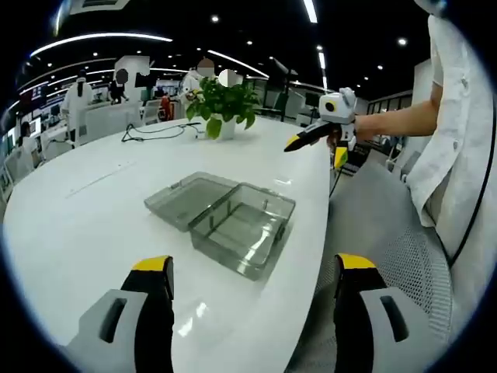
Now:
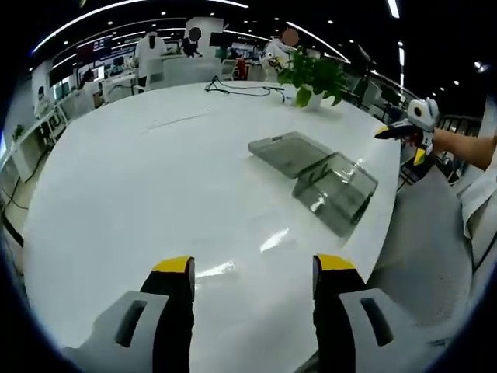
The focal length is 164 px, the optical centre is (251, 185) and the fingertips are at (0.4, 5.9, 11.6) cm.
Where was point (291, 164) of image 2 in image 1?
[185, 214]
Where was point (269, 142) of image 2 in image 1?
[168, 192]
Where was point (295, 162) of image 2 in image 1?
[191, 210]
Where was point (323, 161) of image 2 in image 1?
[223, 199]
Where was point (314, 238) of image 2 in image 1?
[225, 291]
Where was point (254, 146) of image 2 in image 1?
[151, 202]
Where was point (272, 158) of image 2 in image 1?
[167, 211]
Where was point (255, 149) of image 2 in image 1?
[152, 205]
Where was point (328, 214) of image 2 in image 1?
[238, 259]
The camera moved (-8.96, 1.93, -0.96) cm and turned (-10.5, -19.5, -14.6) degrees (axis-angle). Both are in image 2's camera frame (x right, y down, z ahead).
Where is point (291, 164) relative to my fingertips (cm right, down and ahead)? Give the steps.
Same point in image 1: (185, 214)
Lens distortion: too large to triangulate
Depth by eye ≈ 28.7 cm
Right of the camera ≈ 7.2 cm
Down from the camera ≈ -3.9 cm
Offset = (right, down, depth) - fingertips = (7.2, -3.9, 28.7) - (0.4, 5.9, 11.6) = (6.8, -9.8, 17.1) cm
Between the fingers? no
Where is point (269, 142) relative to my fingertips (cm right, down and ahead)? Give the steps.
Same point in image 1: (168, 192)
Lens distortion: too large to triangulate
Depth by eye ≈ 33.4 cm
Right of the camera ≈ 3.8 cm
Down from the camera ≈ -9.1 cm
Offset = (right, down, depth) - fingertips = (3.8, -9.1, 33.4) - (0.4, 5.9, 11.6) = (3.4, -15.0, 21.8) cm
Between the fingers? no
